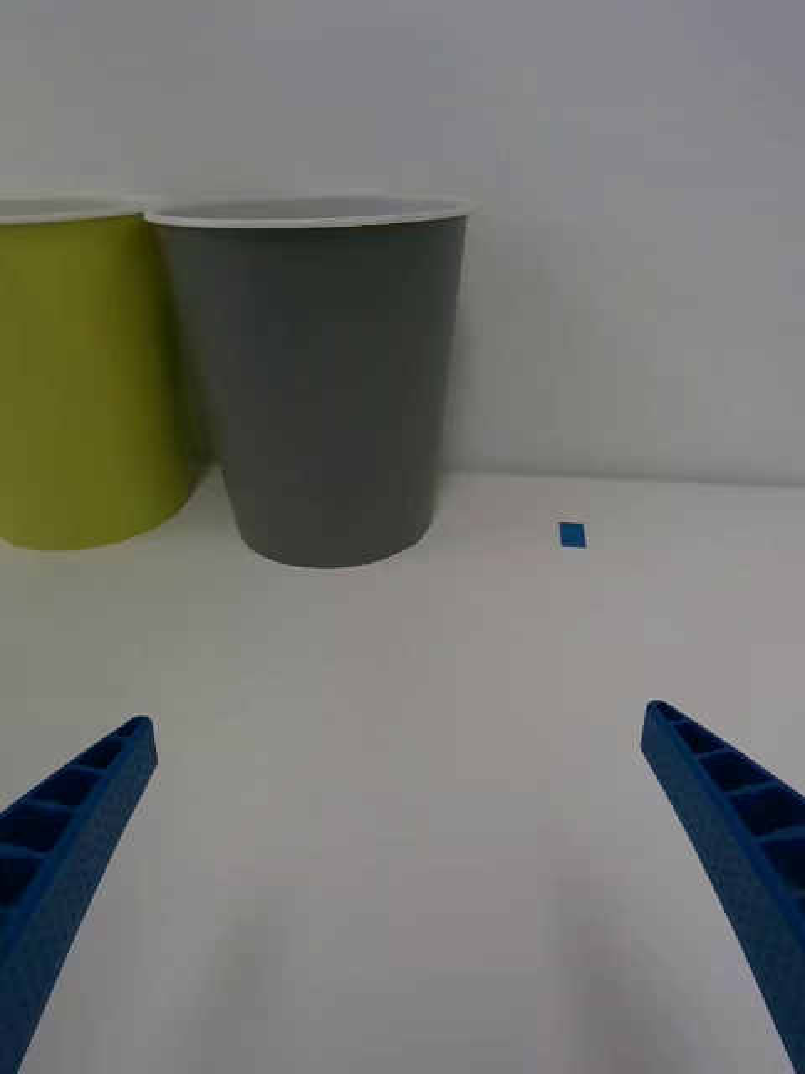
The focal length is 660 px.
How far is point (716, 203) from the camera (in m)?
0.486
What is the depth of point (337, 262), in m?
0.354
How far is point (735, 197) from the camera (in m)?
0.481
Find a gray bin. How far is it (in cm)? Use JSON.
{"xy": [317, 386], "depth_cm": 39.8}
